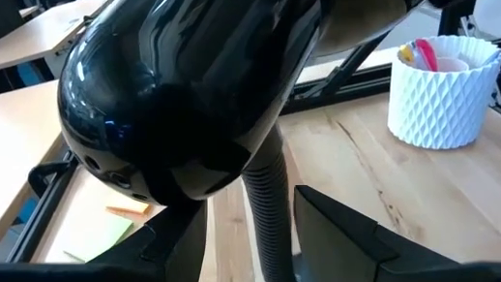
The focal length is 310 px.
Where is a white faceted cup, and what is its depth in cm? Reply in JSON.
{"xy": [440, 100], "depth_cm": 38.5}
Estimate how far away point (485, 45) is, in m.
0.396
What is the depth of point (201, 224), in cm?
8.9
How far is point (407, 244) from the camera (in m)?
0.065
